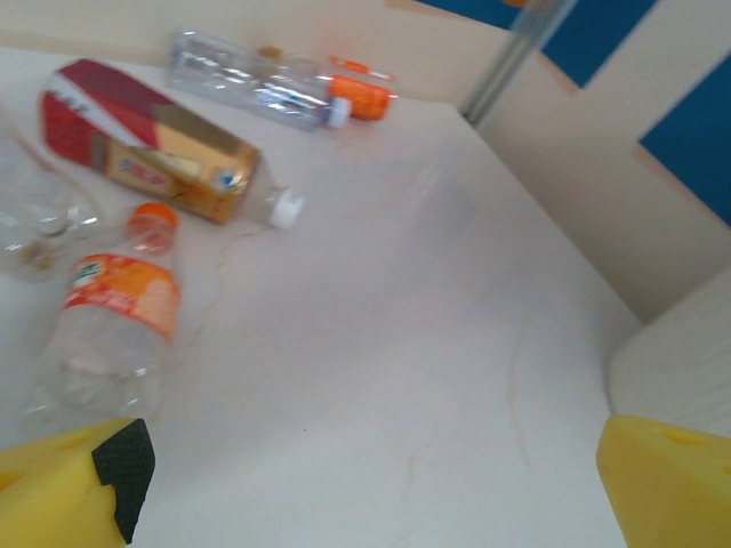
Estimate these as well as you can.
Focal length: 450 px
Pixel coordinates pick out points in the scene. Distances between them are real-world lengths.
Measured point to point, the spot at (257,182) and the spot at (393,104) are 36.5 centimetres apart.
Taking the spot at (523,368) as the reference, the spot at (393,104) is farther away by 22.8 centimetres.
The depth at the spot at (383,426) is 30.8 centimetres.
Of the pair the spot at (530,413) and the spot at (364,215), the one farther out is the spot at (364,215).
